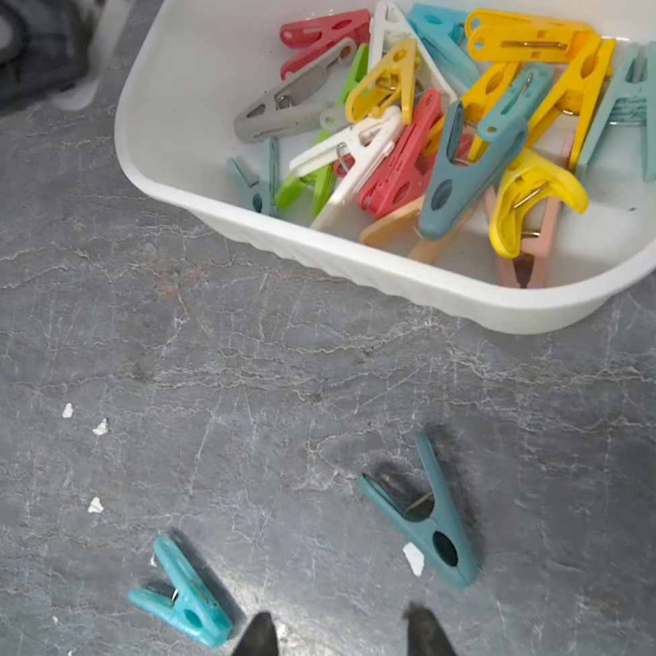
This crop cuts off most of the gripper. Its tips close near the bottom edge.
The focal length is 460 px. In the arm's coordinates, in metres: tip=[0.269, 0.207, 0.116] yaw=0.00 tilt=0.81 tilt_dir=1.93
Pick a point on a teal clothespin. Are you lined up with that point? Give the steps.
Teal clothespin: pixel (438, 536)
Where the gripper would land if lowered straight down: (421, 583)
Gap right in the image ≈ 0.010 m
Gap up in the image ≈ 0.018 m
Image right, in the arm's axes = (cos(yaw), sin(yaw)) = (cos(0.00), sin(0.00)) = (1.000, 0.000)
Image up, in the arm's axes = (-sin(yaw), cos(yaw)) = (0.000, 1.000)
Move = gap right · image right + gap up · image up = 0.010 · (1.000, 0.000) + 0.018 · (0.000, 1.000) = (0.010, 0.018) m
New position = tip + move = (0.269, 0.207) + (0.010, 0.018) = (0.279, 0.225) m
Length of the move = √(0.010² + 0.018²) = 0.021 m
Lined up (within 0.02 m)? 0.021 ≥ 0.02, so no
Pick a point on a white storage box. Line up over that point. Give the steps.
White storage box: pixel (212, 55)
Where the gripper would land if lowered straight down: (421, 583)
Gap right in the image ≈ -0.092 m
Gap up in the image ≈ 0.246 m
Image right, in the arm's axes = (cos(yaw), sin(yaw)) = (cos(0.00), sin(0.00)) = (1.000, 0.000)
Image up, in the arm's axes = (-sin(yaw), cos(yaw)) = (0.000, 1.000)
Move = gap right · image right + gap up · image up = -0.092 · (1.000, 0.000) + 0.246 · (0.000, 1.000) = (-0.092, 0.246) m
New position = tip + move = (0.269, 0.207) + (-0.092, 0.246) = (0.177, 0.453) m
Length of the move = √((-0.092)² + 0.246²) = 0.263 m
Lined up before moving (within 0.02 m)? 0.263 ≥ 0.02, so no
